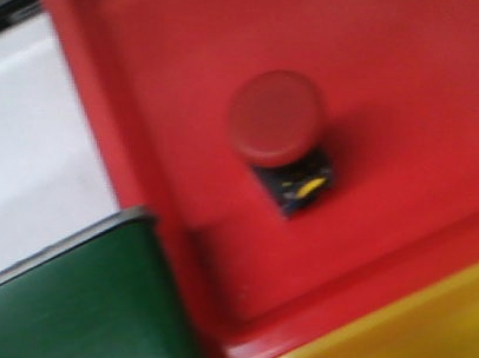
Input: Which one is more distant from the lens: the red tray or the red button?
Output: the red tray
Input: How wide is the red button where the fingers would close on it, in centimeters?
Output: ~3.7 centimetres
